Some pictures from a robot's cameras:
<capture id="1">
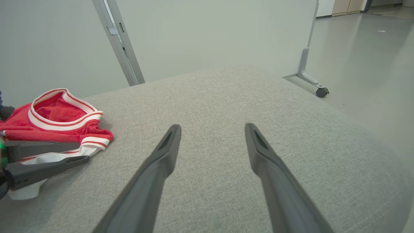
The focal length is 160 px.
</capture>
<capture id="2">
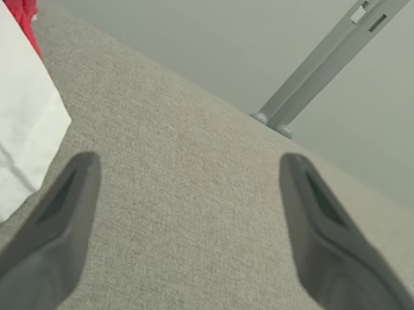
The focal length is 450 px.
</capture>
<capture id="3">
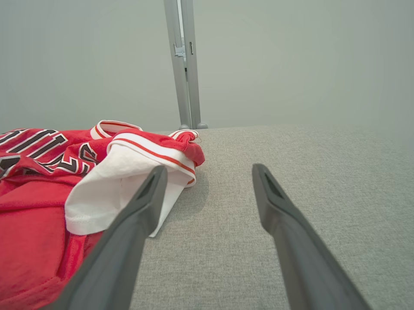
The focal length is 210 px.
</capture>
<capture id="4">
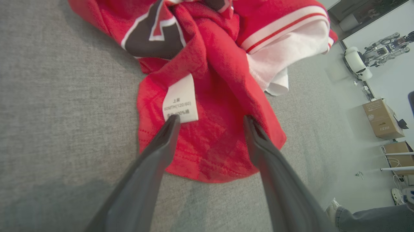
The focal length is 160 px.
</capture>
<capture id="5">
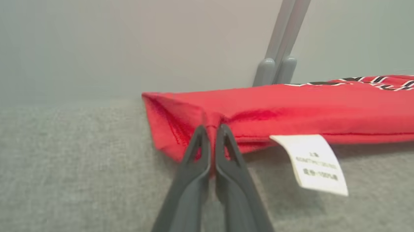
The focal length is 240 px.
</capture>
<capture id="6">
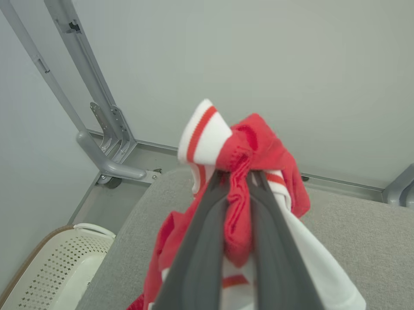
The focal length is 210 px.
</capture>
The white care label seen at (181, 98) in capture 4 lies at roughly ten centimetres from the camera.
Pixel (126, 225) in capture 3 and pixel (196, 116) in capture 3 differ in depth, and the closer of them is pixel (126, 225) in capture 3.
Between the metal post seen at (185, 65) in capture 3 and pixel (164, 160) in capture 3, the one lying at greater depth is the metal post seen at (185, 65) in capture 3.
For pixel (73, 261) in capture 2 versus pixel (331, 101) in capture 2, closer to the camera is pixel (73, 261) in capture 2.
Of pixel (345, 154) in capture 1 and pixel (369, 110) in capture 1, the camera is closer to pixel (345, 154) in capture 1.
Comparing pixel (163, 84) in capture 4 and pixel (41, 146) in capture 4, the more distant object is pixel (163, 84) in capture 4.
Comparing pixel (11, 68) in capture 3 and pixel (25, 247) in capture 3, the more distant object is pixel (11, 68) in capture 3.
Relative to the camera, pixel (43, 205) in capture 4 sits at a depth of seven centimetres.
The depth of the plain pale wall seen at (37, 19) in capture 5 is thirty-six centimetres.
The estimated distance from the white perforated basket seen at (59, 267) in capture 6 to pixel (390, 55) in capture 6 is eighty-seven centimetres.
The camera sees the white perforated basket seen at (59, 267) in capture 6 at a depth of fifty-three centimetres.
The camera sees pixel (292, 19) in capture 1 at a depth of eighty-three centimetres.
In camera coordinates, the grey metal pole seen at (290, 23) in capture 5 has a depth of fifty-two centimetres.
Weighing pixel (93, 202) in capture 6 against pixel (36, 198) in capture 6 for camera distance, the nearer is pixel (36, 198) in capture 6.
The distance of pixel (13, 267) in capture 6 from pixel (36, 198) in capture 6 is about fifteen centimetres.
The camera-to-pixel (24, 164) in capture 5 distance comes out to ten centimetres.
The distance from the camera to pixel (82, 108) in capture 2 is thirty centimetres.
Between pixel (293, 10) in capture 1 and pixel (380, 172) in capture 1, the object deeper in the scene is pixel (293, 10) in capture 1.
